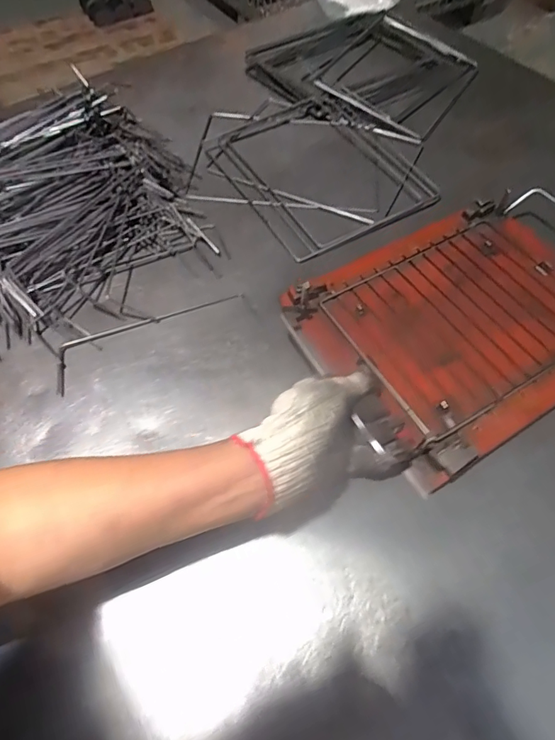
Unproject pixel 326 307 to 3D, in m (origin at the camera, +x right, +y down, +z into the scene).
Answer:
(0.051, -0.066, 0.500)

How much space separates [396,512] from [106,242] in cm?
41.6

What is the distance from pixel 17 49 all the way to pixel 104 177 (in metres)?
1.917

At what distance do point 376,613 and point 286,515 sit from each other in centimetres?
9.9

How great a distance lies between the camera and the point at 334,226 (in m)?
0.569

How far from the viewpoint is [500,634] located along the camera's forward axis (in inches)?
13.99

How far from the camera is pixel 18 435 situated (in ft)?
1.437

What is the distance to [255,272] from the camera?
53.1cm

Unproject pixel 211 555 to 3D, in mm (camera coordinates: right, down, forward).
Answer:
(-54, 152, 391)

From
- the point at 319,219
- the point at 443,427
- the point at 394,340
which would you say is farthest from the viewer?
the point at 319,219

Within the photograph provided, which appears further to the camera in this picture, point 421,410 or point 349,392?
point 421,410

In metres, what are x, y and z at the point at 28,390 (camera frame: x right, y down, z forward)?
(-0.241, 0.020, 0.463)

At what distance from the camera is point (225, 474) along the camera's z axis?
31.4 centimetres

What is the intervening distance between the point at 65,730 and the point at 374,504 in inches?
12.41

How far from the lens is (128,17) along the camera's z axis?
1.984 m

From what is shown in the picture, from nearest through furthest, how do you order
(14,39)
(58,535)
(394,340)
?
(58,535) → (394,340) → (14,39)

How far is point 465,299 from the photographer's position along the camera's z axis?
51.3cm

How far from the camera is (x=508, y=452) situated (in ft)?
1.394

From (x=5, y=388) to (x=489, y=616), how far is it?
47.1cm

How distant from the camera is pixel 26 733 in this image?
1.250 feet

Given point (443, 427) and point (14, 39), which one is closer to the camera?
point (443, 427)

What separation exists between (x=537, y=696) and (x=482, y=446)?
0.183 metres

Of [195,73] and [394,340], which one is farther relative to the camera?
[195,73]
